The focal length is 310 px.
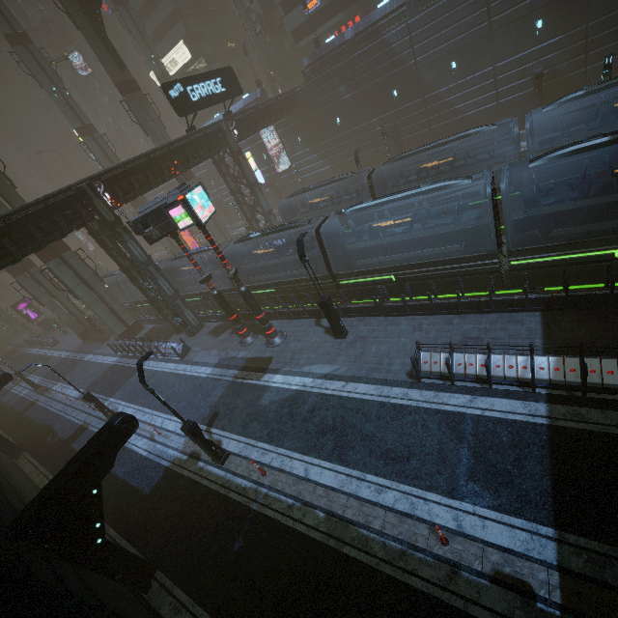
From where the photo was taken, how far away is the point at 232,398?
16.2 metres

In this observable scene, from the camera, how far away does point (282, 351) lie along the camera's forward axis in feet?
57.4

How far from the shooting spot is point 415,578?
25.0ft

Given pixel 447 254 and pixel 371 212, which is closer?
pixel 447 254

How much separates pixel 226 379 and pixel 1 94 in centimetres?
11223

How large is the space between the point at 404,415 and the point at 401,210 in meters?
14.1

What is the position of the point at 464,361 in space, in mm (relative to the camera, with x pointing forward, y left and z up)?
(11172, -5638, -1903)

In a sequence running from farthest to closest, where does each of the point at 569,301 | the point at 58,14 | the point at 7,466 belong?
1. the point at 58,14
2. the point at 7,466
3. the point at 569,301

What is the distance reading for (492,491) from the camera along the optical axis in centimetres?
834

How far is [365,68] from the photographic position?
101 ft

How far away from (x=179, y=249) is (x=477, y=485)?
150 feet

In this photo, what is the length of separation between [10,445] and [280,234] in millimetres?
23026

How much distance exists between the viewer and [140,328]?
1185 inches

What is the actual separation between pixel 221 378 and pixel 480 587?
14410 mm

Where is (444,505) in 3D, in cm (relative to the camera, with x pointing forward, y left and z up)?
(855, -375, -544)

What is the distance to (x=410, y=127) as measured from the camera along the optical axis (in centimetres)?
3231

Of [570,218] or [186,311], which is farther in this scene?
[186,311]

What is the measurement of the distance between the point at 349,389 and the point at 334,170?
33129mm

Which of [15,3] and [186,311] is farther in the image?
[15,3]

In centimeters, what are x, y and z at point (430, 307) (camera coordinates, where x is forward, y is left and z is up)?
(1441, -565, 7)

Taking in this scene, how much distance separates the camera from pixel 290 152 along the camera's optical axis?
131ft

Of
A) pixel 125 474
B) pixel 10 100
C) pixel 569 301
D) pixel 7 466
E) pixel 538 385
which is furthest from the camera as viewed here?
pixel 10 100

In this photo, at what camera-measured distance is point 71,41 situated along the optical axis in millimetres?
59656
